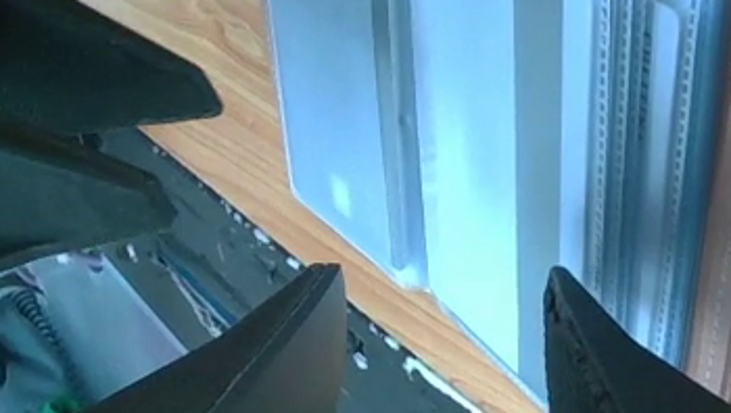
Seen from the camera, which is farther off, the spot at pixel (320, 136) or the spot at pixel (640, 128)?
the spot at pixel (320, 136)

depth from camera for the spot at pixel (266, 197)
0.313 metres

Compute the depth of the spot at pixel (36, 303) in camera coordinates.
0.928 metres

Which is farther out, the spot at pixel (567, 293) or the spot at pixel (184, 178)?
the spot at pixel (184, 178)

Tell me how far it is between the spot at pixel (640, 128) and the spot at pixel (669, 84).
0.010 metres

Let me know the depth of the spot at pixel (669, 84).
0.125 metres

